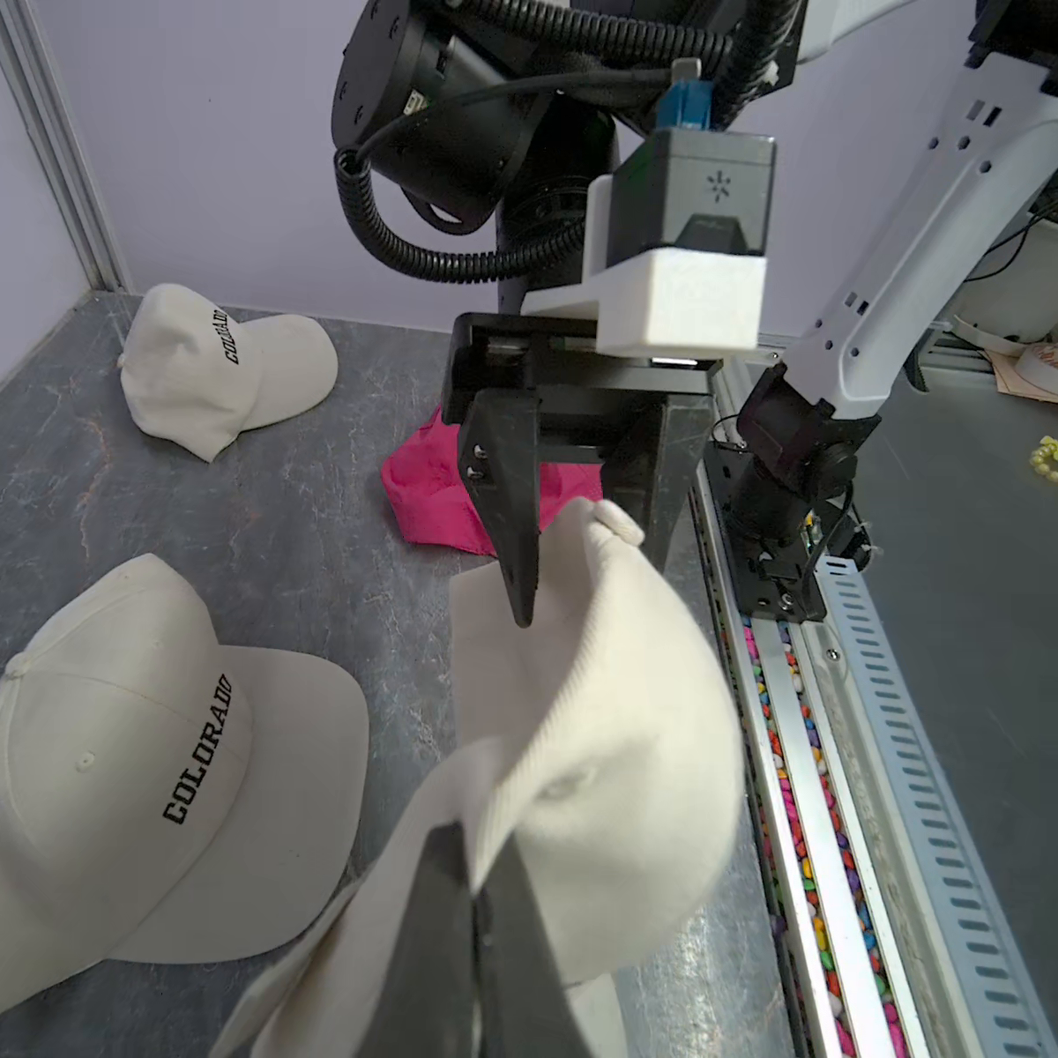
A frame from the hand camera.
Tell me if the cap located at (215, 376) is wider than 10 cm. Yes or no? yes
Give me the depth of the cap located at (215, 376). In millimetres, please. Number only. 577
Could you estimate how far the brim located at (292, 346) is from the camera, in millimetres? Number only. 648
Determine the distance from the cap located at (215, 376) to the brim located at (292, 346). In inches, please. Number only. 4.0
